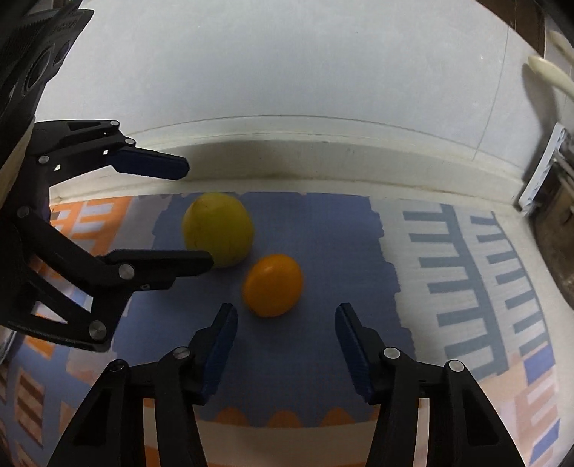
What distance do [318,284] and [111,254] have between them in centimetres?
12.1

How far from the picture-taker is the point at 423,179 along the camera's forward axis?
0.225 m

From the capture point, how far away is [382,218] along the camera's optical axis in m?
0.191

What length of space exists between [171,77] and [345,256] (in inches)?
8.70

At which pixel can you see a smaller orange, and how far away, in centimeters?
[273, 283], 12.1 centimeters

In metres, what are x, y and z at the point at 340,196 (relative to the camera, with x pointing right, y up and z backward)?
(0.048, 0.033, -0.204)

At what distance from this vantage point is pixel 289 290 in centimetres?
12.1

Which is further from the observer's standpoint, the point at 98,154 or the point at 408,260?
the point at 408,260

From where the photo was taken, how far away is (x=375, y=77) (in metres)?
0.165

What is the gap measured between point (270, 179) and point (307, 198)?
49 millimetres

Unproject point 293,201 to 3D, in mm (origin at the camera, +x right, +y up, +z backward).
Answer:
(6, 27, -200)

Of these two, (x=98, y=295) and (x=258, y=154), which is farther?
(x=258, y=154)

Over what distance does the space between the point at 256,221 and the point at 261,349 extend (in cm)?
10.1

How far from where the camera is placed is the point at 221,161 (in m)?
0.217

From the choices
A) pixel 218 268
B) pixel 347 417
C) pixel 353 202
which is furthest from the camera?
pixel 353 202

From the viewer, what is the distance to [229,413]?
92 mm

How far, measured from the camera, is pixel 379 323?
0.425 feet

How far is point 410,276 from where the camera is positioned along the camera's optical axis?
0.153 meters

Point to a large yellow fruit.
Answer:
(218, 229)
